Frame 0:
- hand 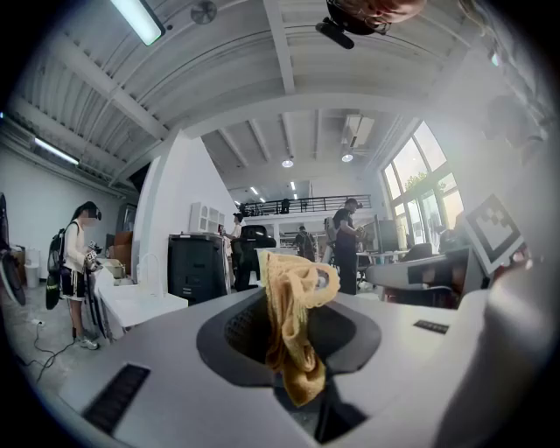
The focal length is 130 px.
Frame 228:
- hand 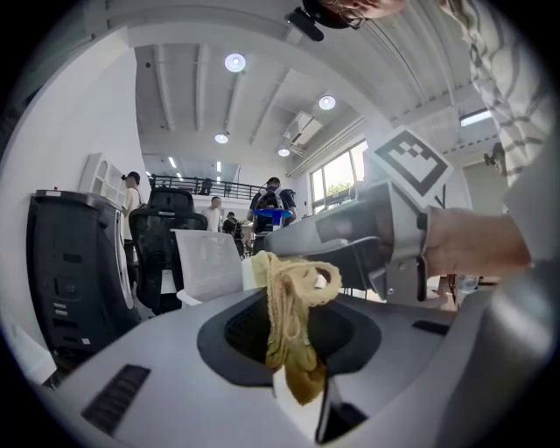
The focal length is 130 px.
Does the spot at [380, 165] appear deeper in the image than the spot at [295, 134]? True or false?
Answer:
false
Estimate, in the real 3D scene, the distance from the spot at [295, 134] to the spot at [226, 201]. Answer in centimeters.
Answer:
about 392 cm
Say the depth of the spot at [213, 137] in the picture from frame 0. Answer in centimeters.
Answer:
about 474 cm
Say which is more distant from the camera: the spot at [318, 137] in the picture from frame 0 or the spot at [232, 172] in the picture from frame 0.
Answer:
the spot at [232, 172] in the picture from frame 0
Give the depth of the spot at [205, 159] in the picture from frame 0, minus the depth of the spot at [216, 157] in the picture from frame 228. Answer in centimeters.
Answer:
-250 cm
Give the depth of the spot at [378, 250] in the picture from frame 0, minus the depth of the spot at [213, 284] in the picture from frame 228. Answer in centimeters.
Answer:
61 cm
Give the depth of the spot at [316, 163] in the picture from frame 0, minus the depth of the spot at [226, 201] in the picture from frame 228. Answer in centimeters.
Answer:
117 cm
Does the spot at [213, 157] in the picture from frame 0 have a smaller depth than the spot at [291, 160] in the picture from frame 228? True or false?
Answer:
true
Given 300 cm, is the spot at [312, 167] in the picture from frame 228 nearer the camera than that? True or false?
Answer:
false
